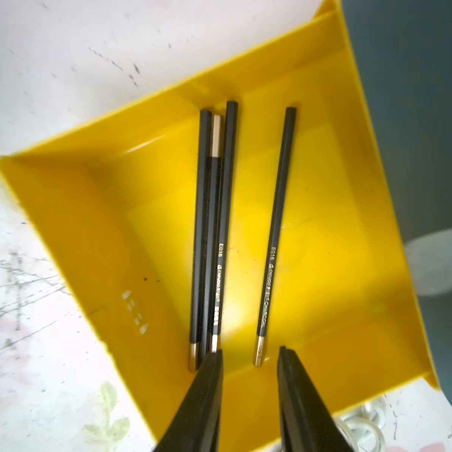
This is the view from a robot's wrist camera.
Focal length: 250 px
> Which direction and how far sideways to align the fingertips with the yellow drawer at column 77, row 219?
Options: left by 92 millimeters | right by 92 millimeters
left by 92 millimeters
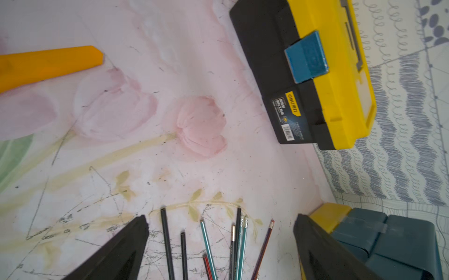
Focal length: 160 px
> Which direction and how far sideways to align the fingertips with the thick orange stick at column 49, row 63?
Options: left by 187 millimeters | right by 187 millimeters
left by 187 millimeters
